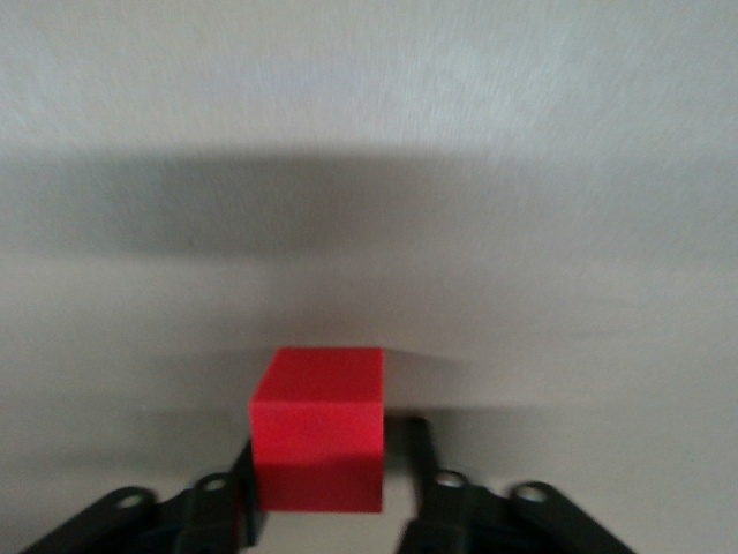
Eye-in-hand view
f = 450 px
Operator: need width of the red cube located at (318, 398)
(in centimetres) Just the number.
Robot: 3
